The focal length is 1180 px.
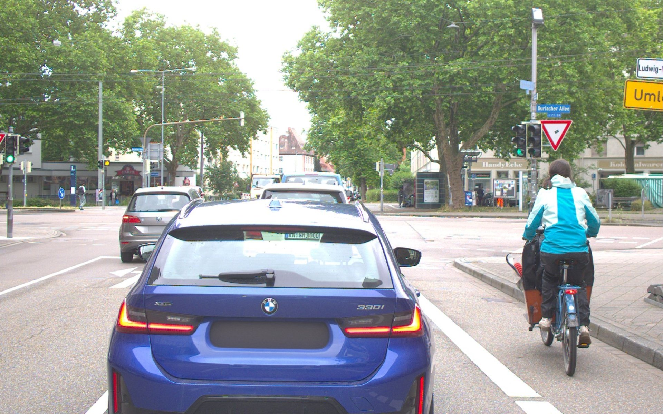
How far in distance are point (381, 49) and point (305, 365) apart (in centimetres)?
6399

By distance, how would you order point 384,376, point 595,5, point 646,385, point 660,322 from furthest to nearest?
point 595,5 > point 660,322 > point 646,385 > point 384,376

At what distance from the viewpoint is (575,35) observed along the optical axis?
68.3m

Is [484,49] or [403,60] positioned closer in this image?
[403,60]

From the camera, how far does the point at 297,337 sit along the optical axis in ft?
19.0

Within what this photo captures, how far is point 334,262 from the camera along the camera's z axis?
6.56 metres

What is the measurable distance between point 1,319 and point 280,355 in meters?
8.81

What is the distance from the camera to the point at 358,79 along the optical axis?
6996 centimetres

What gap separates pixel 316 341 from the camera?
5.86m

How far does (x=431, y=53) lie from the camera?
260ft

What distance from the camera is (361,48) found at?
236 ft

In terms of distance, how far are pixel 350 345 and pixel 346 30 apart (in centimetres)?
6854

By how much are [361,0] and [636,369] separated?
200 ft

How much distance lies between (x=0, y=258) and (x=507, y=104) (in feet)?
172

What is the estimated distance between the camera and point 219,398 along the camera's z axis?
5.68 m

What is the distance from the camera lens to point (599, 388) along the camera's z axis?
9444mm

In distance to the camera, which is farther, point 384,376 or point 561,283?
point 561,283

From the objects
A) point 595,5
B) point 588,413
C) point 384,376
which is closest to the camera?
point 384,376

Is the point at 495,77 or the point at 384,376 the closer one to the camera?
the point at 384,376

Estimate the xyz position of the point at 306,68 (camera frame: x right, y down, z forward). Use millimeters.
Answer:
(-1406, -8181, 72408)

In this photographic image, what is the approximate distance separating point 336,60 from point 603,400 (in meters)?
64.1

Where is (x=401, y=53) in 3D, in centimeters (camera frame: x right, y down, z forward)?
(486, -998, 7948)

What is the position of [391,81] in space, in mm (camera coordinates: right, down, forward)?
(3592, -7021, 68975)
